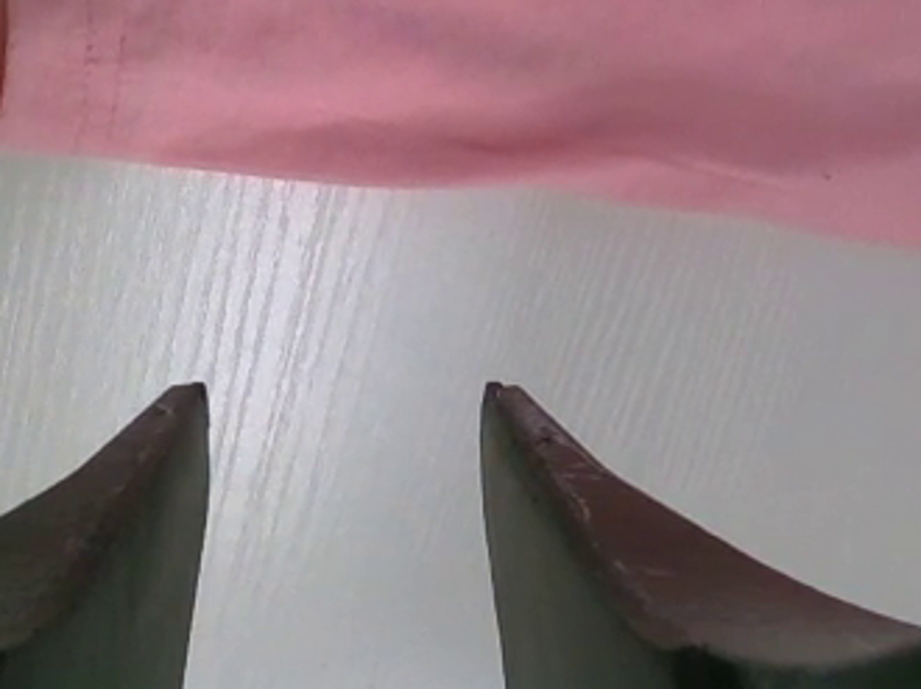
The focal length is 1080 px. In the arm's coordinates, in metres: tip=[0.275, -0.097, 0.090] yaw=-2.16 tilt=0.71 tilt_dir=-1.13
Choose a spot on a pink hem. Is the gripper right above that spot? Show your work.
Pink hem: at (626, 177)
Going straight down, the gripper lands at: (172, 256)
Gap right in the picture: about 0.105 m
Gap up in the picture: about 0.010 m
Picture right, in the arm's axes = (cos(yaw), sin(yaw)) = (cos(-2.16), sin(-2.16)) = (-0.556, -0.831)
Picture up, in the arm's axes = (-sin(yaw), cos(yaw)) = (0.831, -0.556)
Move = gap right * picture right + gap up * picture up = 0.105 * (-0.556, -0.831) + 0.010 * (0.831, -0.556) = (-0.050, -0.093) m
Target = tip + move = (0.275, -0.097) + (-0.050, -0.093) = (0.225, -0.190) m
Length of the move = sqrt((-0.050)^2 + (-0.093)^2) = 0.106 m
Lined up (within 0.02 m)? 0.106 >= 0.02, so no
